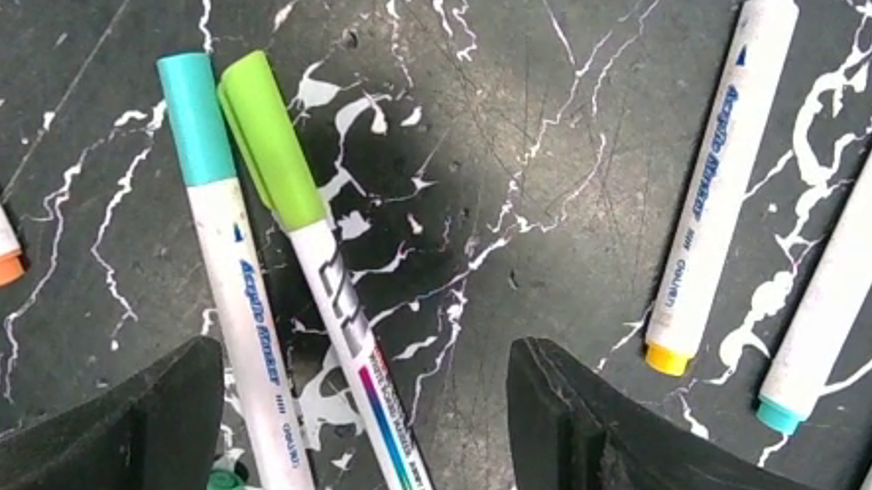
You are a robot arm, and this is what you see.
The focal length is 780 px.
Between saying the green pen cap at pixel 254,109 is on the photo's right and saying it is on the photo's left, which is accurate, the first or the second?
the second

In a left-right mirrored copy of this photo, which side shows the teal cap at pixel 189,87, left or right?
right

